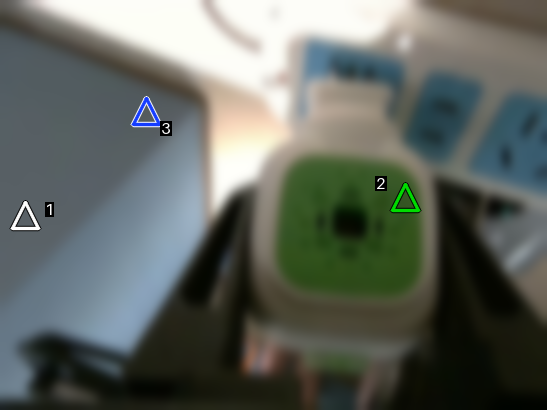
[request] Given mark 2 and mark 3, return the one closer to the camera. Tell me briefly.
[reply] Between mark 3 and mark 2, the nearer to the camera turns out to be mark 2.
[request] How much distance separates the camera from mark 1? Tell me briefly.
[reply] The z-distance from the camera to mark 1 is 36 in.
